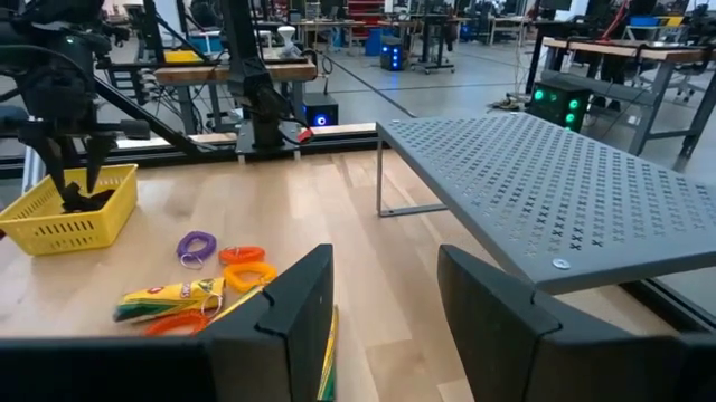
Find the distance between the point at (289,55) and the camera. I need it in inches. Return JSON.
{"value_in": 78.7}
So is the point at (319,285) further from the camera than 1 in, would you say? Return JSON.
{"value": true}
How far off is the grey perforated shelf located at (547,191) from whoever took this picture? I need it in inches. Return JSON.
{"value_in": 11.5}
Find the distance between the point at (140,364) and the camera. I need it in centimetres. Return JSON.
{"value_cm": 3.3}
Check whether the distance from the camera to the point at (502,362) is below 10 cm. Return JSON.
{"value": true}
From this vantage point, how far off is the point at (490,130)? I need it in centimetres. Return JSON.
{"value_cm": 43.7}
